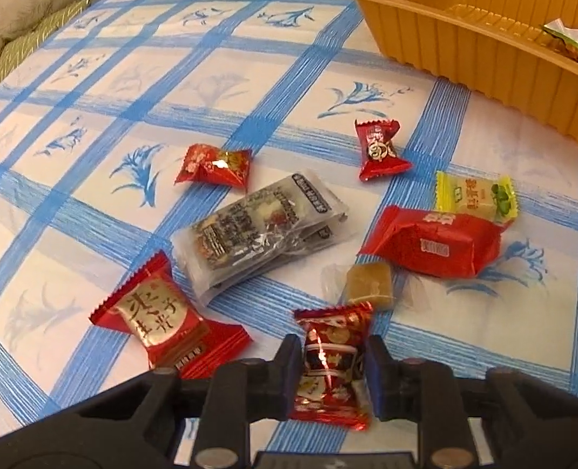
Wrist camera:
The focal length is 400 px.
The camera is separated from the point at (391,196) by 0.221 m.
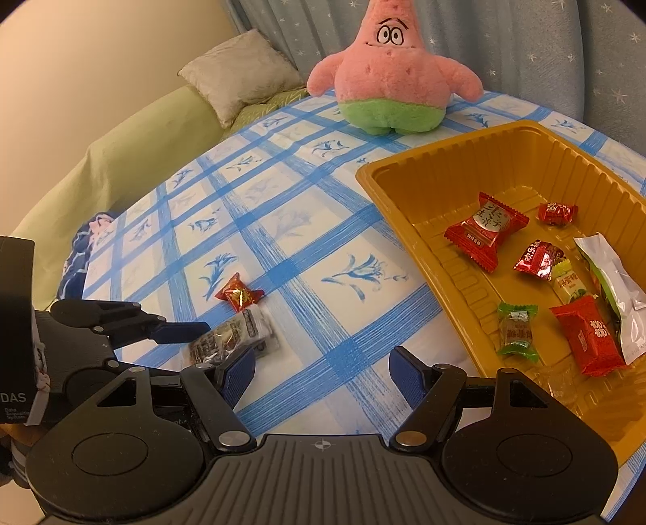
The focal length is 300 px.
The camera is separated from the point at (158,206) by 0.512 m.
